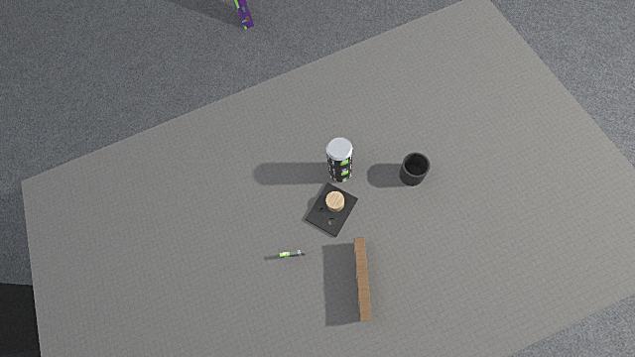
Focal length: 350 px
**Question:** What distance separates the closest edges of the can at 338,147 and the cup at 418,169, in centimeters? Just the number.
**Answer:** 10.8

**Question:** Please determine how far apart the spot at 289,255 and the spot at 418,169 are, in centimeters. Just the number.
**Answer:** 35.2

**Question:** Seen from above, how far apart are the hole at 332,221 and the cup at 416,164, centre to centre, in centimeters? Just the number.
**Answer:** 21.4

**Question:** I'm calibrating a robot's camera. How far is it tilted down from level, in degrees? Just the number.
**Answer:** 69

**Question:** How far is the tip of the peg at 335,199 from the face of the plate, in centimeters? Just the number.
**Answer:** 2.6

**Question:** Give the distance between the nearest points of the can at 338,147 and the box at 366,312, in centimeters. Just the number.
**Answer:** 14.1

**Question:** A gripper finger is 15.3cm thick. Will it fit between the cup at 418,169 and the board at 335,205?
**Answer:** no

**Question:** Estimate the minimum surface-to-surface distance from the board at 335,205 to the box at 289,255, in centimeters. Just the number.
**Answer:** 6.0

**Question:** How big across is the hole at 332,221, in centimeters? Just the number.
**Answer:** 1.7

